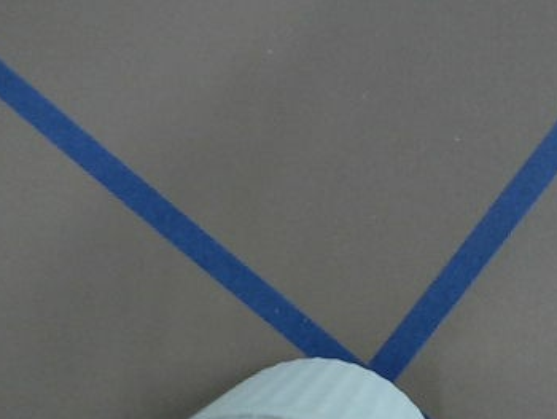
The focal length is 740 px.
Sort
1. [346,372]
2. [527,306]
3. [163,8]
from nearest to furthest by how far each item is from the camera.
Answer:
[346,372] < [527,306] < [163,8]

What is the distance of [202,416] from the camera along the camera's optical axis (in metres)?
0.163

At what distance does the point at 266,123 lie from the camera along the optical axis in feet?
0.794

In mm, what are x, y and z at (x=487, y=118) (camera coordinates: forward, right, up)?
(229, 66, 29)

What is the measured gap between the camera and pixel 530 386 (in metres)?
0.224

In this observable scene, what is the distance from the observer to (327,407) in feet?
0.557

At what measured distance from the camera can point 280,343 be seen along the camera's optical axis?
0.239 metres

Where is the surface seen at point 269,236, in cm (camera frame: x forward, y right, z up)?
(24.1, -0.3, -0.9)

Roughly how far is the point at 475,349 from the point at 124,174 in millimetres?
127

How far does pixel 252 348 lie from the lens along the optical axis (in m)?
0.241

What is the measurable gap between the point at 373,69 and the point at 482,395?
110mm

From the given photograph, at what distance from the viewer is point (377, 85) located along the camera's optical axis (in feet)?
0.772

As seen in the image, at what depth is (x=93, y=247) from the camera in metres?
0.252

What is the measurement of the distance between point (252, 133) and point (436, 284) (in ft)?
0.254

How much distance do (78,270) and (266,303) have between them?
0.064 meters

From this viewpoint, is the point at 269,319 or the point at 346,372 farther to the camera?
the point at 269,319

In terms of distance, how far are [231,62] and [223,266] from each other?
0.218 ft

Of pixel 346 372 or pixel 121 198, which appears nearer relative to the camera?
pixel 346 372

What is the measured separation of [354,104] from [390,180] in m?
0.027

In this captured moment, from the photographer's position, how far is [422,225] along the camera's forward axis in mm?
232

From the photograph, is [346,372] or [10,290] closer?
[346,372]

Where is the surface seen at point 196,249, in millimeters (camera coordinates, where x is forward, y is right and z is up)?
(245, -26, -13)

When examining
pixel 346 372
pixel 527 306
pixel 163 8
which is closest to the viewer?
pixel 346 372
